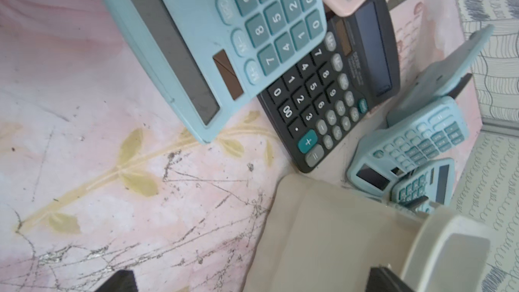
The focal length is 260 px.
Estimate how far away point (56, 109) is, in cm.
14.9
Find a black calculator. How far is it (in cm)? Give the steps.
Position in the image: (345, 78)
Endpoints: (277, 130), (392, 26)
Span in the image = √((392 - 277)² + (130 - 26)²) = 155 px
Real span ≈ 14.9 cm
Distance from the camera = focal length × real span / span in the image = 260 × 14.9 / 155 = 25.0 cm
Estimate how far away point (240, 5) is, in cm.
16.7
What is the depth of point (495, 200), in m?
0.68
